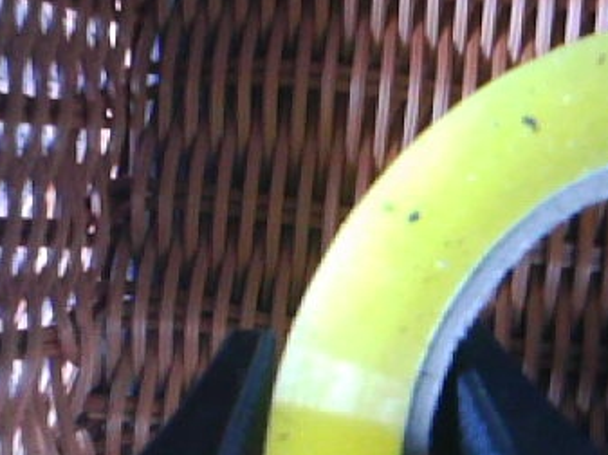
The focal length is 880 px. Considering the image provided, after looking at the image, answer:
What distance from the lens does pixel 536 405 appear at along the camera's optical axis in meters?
0.088

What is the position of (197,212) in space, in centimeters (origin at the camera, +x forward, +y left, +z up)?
(17.7, 2.1, 0.3)

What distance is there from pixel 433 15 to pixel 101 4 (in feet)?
0.213

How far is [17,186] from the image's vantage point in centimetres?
16.0

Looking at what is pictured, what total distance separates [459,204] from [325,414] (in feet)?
0.084

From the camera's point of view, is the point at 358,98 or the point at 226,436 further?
the point at 358,98

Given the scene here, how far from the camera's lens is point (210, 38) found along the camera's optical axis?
0.179 m

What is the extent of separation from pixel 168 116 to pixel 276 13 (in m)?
0.030

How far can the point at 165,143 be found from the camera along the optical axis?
178 millimetres

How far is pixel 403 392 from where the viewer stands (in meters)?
0.092

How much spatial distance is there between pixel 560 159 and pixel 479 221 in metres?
0.011

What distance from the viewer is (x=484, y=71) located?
169 mm

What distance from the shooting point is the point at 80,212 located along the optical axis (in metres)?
0.175

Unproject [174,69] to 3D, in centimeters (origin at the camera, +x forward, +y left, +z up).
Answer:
(17.7, 2.6, 3.2)

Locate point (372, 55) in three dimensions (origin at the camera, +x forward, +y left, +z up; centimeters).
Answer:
(17.2, -1.3, 3.4)

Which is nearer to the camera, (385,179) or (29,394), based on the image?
(385,179)

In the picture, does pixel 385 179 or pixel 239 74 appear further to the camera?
pixel 239 74

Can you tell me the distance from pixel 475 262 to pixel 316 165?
8.5 centimetres

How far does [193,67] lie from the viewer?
0.178 meters

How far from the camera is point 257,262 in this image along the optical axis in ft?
0.577

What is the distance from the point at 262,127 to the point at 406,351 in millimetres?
92
